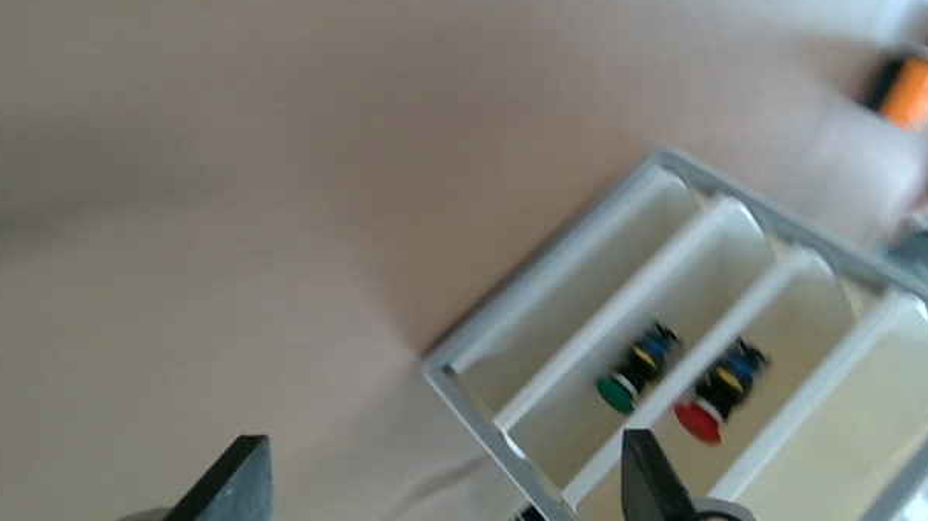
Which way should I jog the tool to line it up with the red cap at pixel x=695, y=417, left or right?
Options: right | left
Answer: right
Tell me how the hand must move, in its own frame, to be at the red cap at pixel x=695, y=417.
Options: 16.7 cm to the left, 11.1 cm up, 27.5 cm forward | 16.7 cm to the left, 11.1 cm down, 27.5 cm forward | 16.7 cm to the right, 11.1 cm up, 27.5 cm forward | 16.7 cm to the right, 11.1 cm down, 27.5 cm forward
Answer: 16.7 cm to the right, 11.1 cm down, 27.5 cm forward
